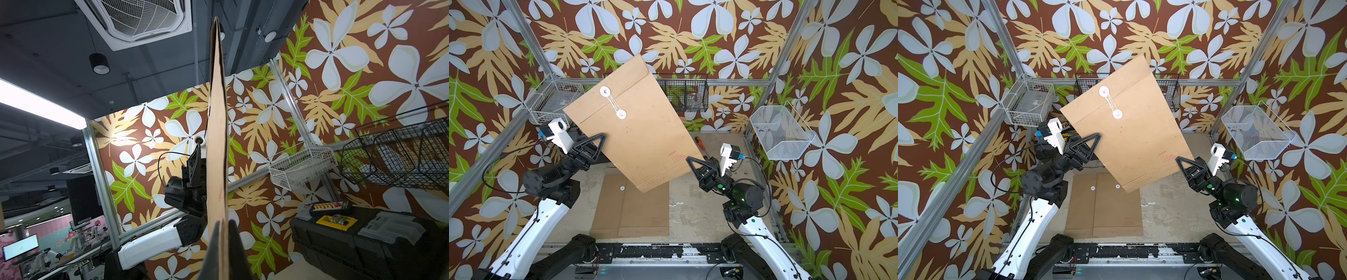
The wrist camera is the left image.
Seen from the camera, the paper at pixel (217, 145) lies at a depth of one hundred nine millimetres.
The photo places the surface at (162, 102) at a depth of eight hundred two millimetres.
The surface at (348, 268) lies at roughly four hundred seventy-four millimetres from the camera.
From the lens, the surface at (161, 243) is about four hundred six millimetres away.
